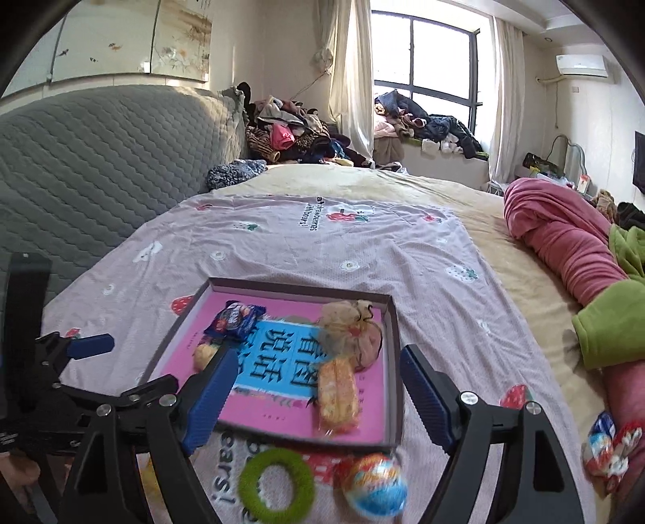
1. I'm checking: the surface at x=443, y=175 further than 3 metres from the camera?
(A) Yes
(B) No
B
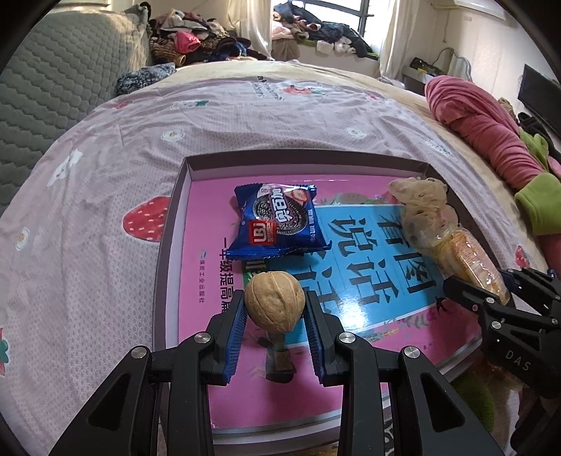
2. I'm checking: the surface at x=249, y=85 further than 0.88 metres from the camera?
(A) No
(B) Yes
A
